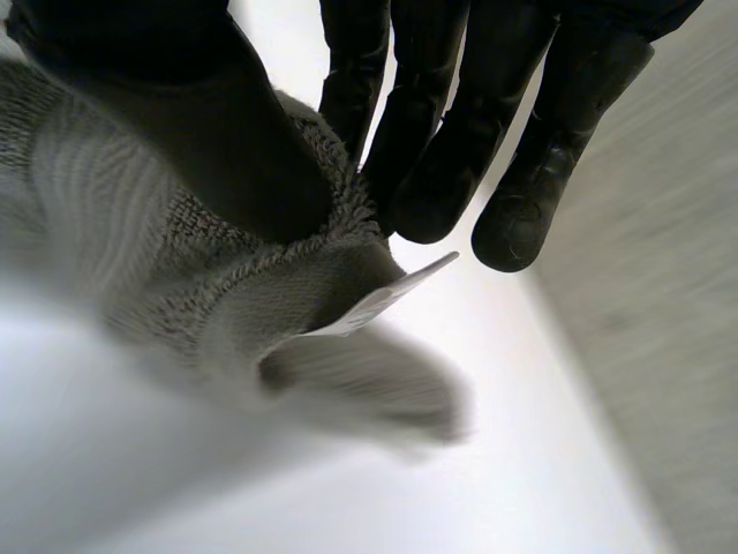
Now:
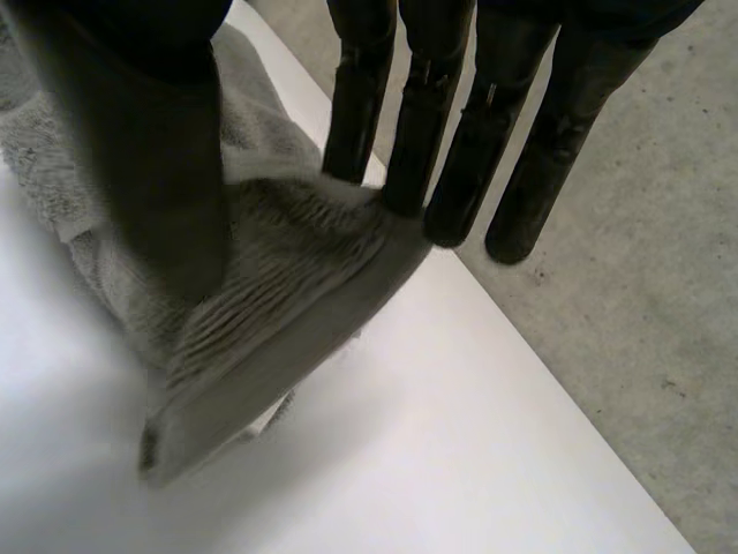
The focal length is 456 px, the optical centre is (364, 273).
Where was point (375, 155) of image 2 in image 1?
hidden
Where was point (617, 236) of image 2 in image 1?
[728, 295]
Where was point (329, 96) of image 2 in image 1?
hidden
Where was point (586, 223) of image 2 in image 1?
[691, 273]
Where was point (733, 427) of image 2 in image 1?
out of view
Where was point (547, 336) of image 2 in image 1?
[614, 390]
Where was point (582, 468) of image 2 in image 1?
out of view
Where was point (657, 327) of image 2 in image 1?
out of view
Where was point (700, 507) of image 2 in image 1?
out of view
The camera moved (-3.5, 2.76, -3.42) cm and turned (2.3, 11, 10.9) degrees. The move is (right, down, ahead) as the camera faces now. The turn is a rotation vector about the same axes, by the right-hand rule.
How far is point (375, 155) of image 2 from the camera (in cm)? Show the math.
In image 1: hidden, so can't triangulate
Depth ≈ 76.4 cm
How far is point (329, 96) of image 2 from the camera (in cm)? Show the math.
In image 1: hidden, so can't triangulate
Depth ≈ 81.0 cm
